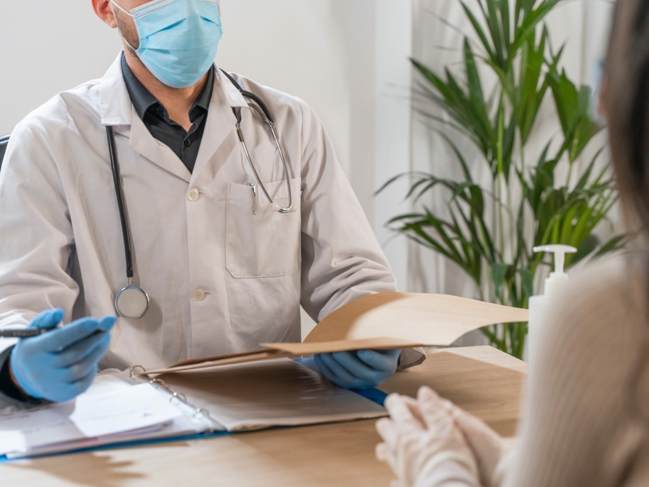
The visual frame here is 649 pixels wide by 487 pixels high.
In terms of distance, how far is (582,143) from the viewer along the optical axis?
243cm

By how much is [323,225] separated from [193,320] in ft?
1.11

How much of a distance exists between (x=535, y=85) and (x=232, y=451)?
6.29 feet

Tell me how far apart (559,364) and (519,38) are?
2.00m

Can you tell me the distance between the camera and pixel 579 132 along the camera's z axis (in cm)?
243

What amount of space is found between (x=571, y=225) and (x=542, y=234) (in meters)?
0.10

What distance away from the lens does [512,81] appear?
98.4 inches

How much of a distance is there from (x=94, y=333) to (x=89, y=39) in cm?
166

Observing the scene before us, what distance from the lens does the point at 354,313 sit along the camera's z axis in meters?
1.22

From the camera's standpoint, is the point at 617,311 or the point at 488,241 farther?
the point at 488,241

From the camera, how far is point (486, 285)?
280cm

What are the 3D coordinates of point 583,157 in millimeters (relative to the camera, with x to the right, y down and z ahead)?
(929, -307, 2689)

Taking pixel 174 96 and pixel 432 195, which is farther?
pixel 432 195

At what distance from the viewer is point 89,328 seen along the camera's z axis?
0.94m

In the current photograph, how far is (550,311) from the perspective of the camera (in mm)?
564

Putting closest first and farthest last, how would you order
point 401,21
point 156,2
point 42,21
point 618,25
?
point 618,25 < point 156,2 < point 42,21 < point 401,21

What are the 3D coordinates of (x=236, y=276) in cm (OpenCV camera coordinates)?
(-17, 7, 147)

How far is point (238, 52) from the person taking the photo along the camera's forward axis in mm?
2577

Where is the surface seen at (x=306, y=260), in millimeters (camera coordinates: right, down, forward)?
(-39, 37, 1607)

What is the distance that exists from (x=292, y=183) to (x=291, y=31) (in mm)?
1274

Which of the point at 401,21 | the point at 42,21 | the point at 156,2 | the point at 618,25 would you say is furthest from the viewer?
the point at 401,21

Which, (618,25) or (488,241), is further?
(488,241)

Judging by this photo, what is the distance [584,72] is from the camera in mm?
2683
